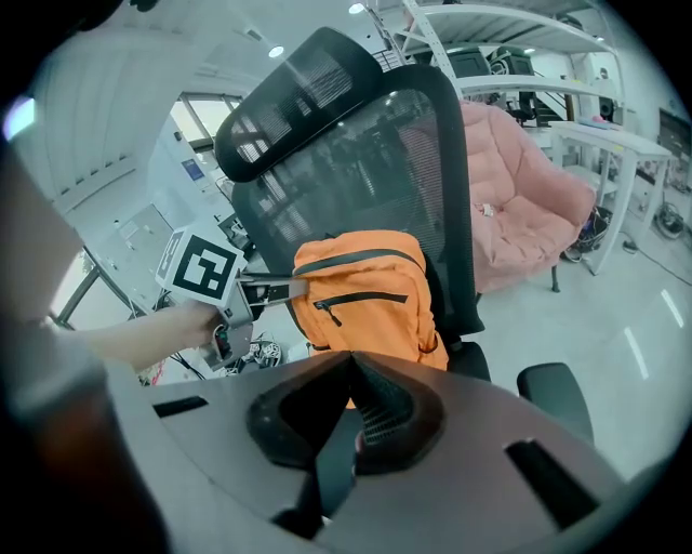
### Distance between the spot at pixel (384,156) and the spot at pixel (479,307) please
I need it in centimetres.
approx. 81.8 cm

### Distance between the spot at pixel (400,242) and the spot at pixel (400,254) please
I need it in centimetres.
approx. 2.1 cm

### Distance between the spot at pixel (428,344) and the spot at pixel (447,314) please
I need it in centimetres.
approx. 8.9 cm

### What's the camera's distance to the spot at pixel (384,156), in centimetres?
approx. 23.9 cm

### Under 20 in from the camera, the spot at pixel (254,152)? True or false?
true

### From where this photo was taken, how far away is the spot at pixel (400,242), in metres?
approx. 0.236 m

